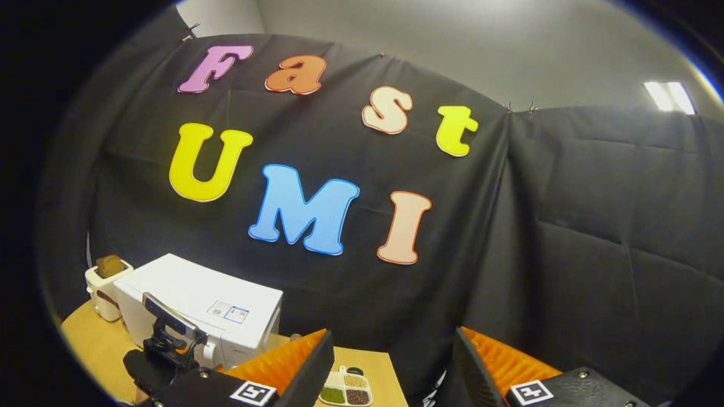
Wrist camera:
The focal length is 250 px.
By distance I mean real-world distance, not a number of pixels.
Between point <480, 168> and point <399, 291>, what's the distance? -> 62.6cm
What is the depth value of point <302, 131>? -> Somewhere near 78.3cm.
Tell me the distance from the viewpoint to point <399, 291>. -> Estimated at 81.2cm.
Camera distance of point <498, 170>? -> Close to 85.8cm.
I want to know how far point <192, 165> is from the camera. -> It's roughly 70.3cm from the lens.
